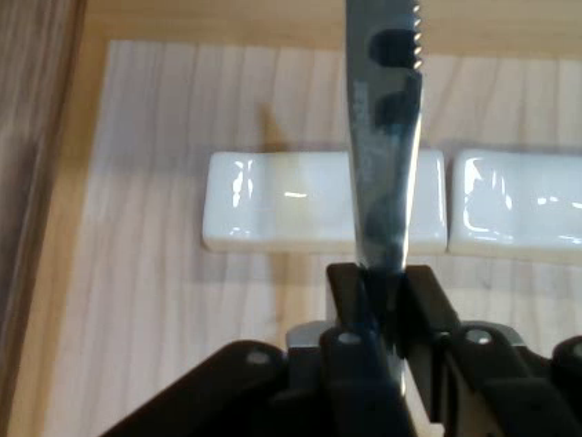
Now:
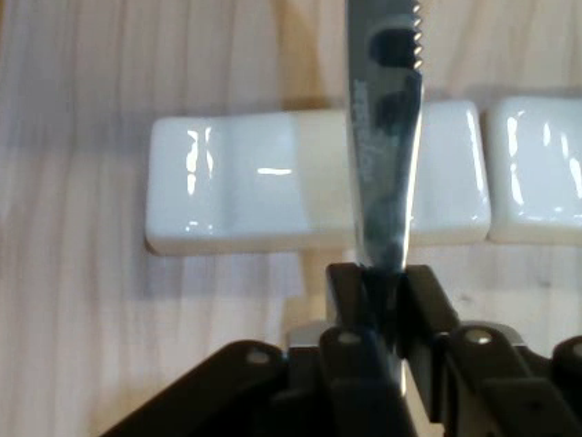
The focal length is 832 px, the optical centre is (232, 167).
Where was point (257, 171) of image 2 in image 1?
[283, 194]
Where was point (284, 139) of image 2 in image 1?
[304, 172]
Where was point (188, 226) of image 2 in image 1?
[232, 231]
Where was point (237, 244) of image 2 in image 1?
[267, 246]
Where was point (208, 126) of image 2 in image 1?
[250, 159]
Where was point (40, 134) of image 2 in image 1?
[128, 159]
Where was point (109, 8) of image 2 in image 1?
[182, 69]
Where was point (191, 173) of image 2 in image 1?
[236, 192]
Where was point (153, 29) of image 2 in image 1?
[214, 86]
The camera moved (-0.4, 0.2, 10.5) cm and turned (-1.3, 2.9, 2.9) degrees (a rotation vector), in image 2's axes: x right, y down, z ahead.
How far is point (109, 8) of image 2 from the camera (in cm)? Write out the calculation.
In image 1: (182, 69)
Lens distortion: small
Without the rotation = (182, 69) rotated by (1.3, -2.9, -2.9) degrees = (134, 53)
Parallax in y = 53 - 8 = 45 px
Pixels from centre = 53 - 167 = -114 px
Depth = (focal length * move down - pixels from centre * move ahead) / parallax = (832 * 0.2 - (-114) * 10.5) / 45 = (166.4 - (-1197)) / 45 = 1363.4 / 45 = 30.3 cm
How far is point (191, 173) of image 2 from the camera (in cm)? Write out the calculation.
In image 1: (236, 192)
Lens distortion: small
Without the rotation = (236, 192) rotated by (1.3, -2.9, -2.9) degrees = (195, 174)
Parallax in x = 195 - 191 = 4 px, too small to triangulate
Depth ~ 26.3 cm
